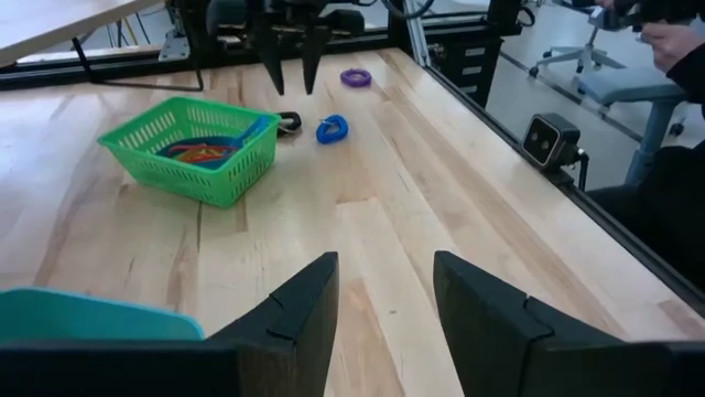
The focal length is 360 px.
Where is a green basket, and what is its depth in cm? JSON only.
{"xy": [184, 117], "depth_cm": 43.1}
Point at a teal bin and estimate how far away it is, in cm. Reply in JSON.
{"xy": [45, 314], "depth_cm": 22.1}
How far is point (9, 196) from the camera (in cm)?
37.2
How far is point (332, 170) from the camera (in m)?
0.40
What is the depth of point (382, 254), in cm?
30.9
